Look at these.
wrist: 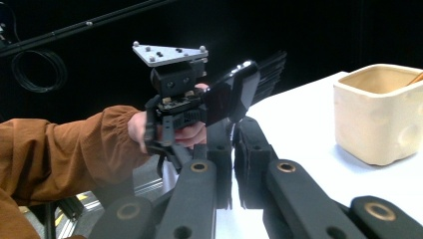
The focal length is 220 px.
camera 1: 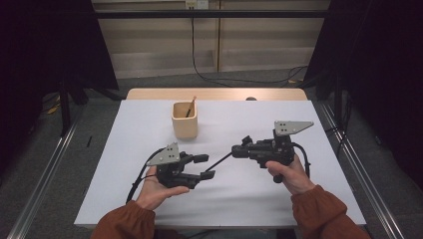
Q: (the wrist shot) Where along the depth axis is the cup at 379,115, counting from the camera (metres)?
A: 0.248m
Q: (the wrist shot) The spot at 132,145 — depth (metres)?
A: 0.330m
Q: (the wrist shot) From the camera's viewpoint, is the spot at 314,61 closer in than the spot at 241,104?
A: nope
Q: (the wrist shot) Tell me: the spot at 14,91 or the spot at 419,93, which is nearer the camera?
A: the spot at 419,93
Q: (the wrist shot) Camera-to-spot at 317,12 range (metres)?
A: 0.878m
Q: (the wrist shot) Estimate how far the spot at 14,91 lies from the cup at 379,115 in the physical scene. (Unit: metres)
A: 1.156m
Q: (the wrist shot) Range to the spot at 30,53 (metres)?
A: 0.816m
